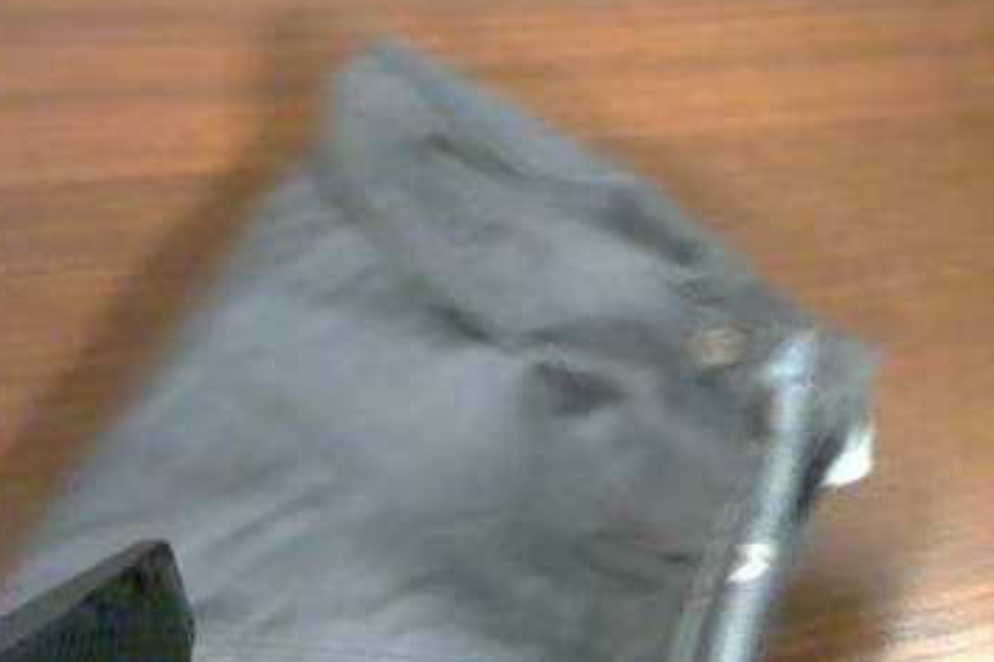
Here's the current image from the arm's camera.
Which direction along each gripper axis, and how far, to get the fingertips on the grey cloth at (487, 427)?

Left 5.8 centimetres, then down 14.1 centimetres, then forward 22.1 centimetres

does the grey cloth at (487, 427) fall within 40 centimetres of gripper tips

Yes

